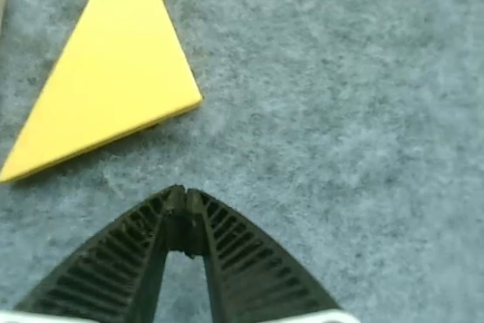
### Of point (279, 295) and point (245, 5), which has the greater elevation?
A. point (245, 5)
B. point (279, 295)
B.

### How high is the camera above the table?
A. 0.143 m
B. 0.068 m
A.

